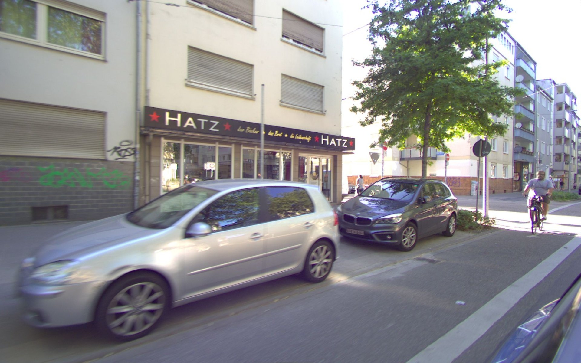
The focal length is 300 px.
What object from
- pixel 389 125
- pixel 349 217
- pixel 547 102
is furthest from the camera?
pixel 547 102

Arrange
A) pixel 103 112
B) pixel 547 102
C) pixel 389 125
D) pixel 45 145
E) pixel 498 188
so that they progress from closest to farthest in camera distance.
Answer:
pixel 45 145, pixel 103 112, pixel 389 125, pixel 498 188, pixel 547 102

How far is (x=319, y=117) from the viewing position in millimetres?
14485

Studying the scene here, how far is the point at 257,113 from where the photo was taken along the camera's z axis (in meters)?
12.2

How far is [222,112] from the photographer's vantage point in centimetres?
1121

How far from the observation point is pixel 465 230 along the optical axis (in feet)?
30.1

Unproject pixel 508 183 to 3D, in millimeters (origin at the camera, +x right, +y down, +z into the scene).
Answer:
(25050, 555, 33855)

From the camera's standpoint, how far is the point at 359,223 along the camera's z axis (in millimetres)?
6588

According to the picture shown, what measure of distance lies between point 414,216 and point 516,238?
11.9ft

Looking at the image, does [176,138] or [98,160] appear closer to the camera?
[98,160]

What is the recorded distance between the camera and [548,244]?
23.7 ft

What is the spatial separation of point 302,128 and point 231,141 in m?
3.88

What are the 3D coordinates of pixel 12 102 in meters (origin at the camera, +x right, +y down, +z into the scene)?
(-6.96, -1.85, 7.62)

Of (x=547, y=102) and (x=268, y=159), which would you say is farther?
(x=547, y=102)

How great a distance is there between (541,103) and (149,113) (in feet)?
173

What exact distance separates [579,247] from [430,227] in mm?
3290

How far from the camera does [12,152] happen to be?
300 inches

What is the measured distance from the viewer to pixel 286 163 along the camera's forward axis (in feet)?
45.0

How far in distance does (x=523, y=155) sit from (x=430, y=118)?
3316 centimetres

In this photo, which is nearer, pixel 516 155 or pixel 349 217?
pixel 349 217

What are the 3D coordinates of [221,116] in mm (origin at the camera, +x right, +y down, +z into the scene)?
(-2280, -2075, 10587)

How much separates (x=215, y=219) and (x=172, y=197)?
2.68 ft

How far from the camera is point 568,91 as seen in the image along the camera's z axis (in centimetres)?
4975
